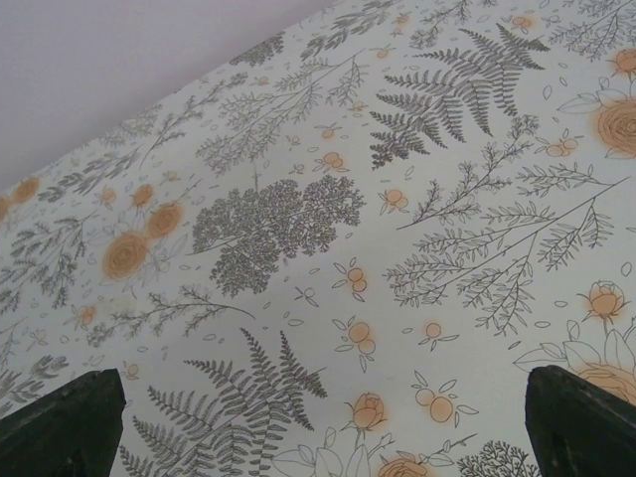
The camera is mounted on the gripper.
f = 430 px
Query: distance from fingertips to the flowered table cover at (406, 216)?
Result: The flowered table cover at (406, 216) is 20.1 centimetres away.
